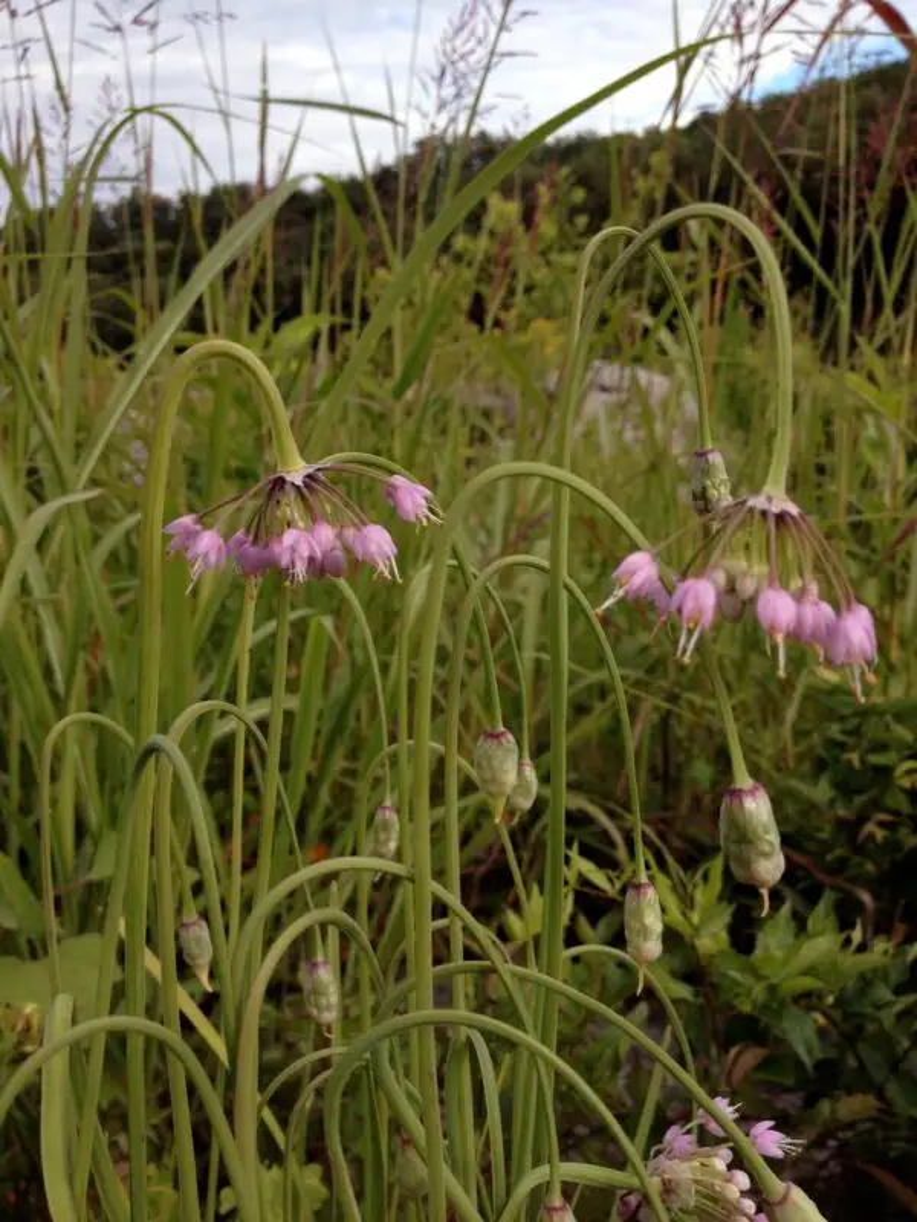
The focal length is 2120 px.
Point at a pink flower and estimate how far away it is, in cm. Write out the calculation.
Location: (853, 643)
Edges: (852, 604), (858, 698)
Size in pixels = √((858 - 852)² + (698 - 604)²) = 94 px
Real size ≈ 1.4 cm
Distance = focal length · real size / size in pixels = 2120 · 1.4 / 94 = 31.6 cm
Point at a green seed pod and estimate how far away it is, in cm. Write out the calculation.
Location: (751, 837)
Edges: (738, 785), (766, 911)
Size in pixels = √((766 - 738)² + (911 - 785)²) = 129 px
Real size ≈ 2.0 cm
Distance = focal length · real size / size in pixels = 2120 · 2.0 / 129 = 32.9 cm
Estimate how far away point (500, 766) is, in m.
0.356
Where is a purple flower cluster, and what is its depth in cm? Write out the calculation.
Location: (764, 581)
Edges: (627, 556), (871, 617)
Size in pixels = √((871 - 627)² + (617 - 556)²) = 252 px
Real size ≈ 3.7 cm
Distance = focal length · real size / size in pixels = 2120 · 3.7 / 252 = 31.1 cm
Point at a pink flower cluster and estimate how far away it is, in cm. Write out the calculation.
Location: (300, 530)
Edges: (168, 549), (434, 515)
Size in pixels = √((434 - 168)² + (549 - 515)²) = 268 px
Real size ≈ 4.3 cm
Distance = focal length · real size / size in pixels = 2120 · 4.3 / 268 = 34.0 cm
